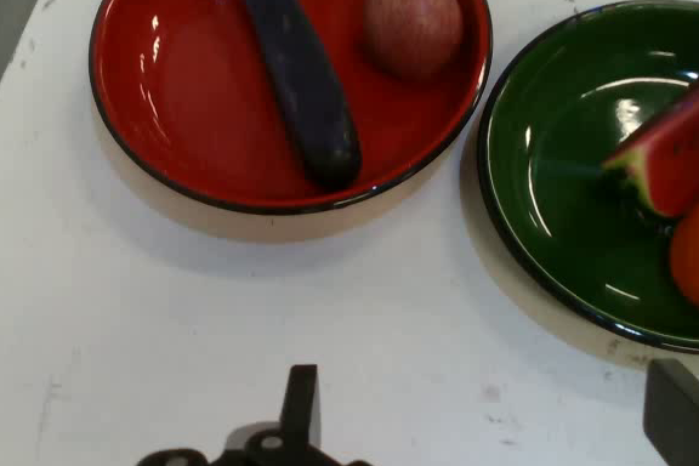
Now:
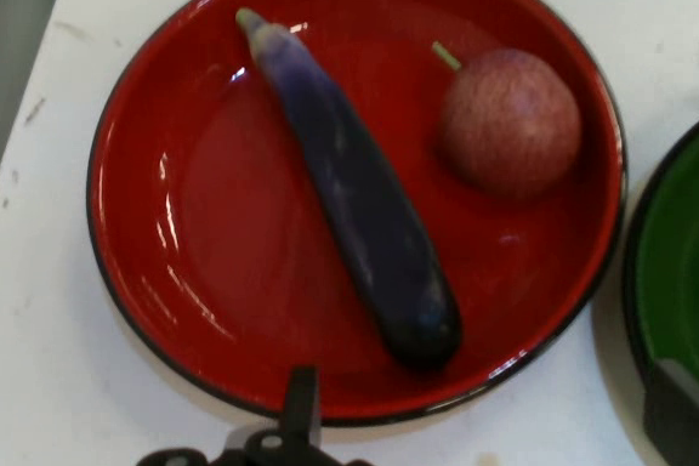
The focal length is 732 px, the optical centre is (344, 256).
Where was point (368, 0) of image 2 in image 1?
out of view
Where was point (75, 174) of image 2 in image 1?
[79, 46]
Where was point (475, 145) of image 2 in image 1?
[382, 28]
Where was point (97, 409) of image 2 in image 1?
[84, 211]
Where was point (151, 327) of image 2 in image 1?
[131, 141]
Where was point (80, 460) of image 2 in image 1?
[68, 245]
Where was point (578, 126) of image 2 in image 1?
[458, 23]
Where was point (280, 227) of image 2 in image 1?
[236, 93]
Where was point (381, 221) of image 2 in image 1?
[309, 78]
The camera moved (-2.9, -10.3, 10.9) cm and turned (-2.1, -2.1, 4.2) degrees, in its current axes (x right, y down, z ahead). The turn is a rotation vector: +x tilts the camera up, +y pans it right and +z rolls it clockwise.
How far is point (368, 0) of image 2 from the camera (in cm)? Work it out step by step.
Match in image 1: out of view, so can't triangulate
Depth ≈ 39.5 cm
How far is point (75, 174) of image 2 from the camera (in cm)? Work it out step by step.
Match in image 1: (79, 46)
Lens distortion: small
Without the rotation = (79, 46) rotated by (2.1, 2.1, -4.2) degrees = (91, 39)
Disparity in y = 39 − 174 = -135 px
Pixels from centre = 39 − 256 = -217 px
Depth = (focal length × move down − pixels from centre × move ahead) / disparity = (732 × (-10.3) − (-217) × 10.9) / (-135) = (-7539.6 − (-2365.3)) / (-135) = -5174.3 / (-135) = 38.3 cm
